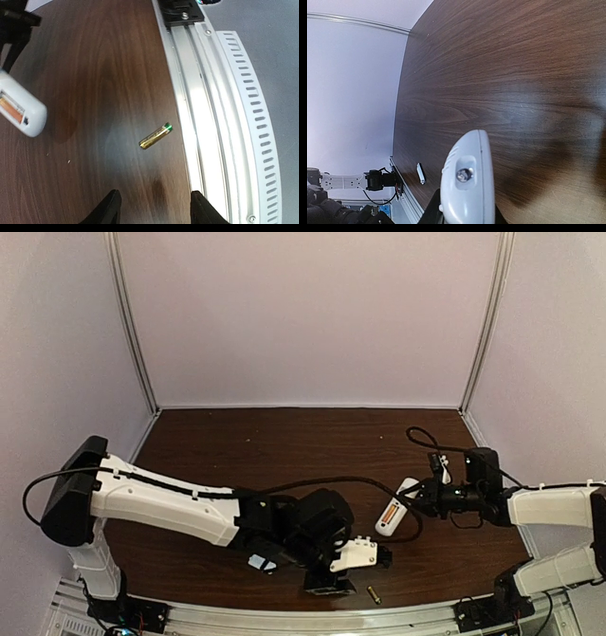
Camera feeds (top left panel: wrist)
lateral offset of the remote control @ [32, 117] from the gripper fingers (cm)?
Should be 13.4 cm to the left.
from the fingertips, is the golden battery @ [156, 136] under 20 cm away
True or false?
True.
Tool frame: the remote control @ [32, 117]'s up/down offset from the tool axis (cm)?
That's 3.1 cm up, gripper frame.
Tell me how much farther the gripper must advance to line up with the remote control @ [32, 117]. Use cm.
Close to 5.9 cm.
